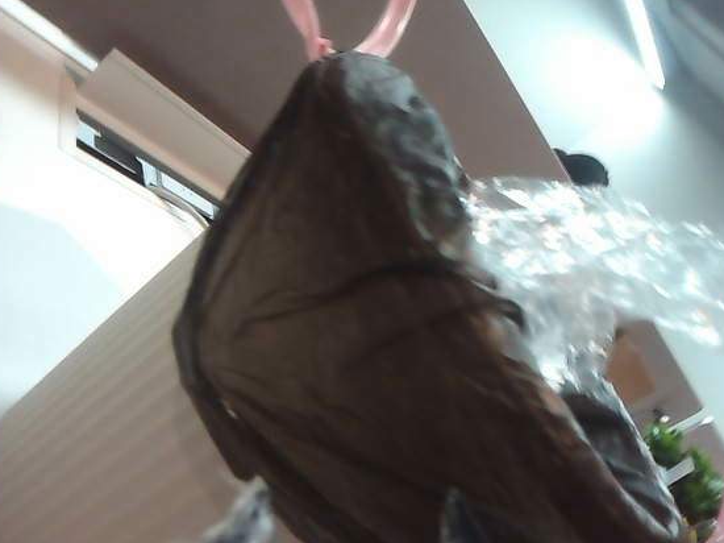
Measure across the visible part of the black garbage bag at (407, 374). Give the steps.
True size ≈ 8.9 cm
Edge pixels: (246, 477), (516, 305)
Size in pixels = √((516 − 246)² + (477 − 305)²) = 320 px
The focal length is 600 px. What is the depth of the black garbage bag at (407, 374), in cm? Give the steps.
Depth = focal length × true size / size in pixels = 600 × 8.9 / 320 = 16.7 cm
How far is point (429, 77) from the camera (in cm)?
73.0
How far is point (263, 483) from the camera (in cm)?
16.5
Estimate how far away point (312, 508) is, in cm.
16.7
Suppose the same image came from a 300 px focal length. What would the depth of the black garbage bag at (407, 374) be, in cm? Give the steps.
Depth = focal length × true size / size in pixels = 300 × 8.9 / 320 = 8.3 cm
